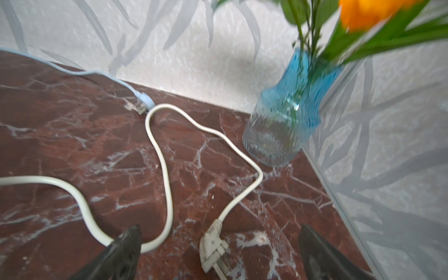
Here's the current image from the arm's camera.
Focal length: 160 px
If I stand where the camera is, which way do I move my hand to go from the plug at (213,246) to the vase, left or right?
right

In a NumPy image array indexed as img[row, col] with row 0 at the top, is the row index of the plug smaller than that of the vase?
no

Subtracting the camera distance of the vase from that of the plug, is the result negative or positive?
negative

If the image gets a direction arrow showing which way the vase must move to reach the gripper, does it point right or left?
left

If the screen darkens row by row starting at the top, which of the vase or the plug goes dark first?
the vase

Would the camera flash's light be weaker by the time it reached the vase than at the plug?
yes

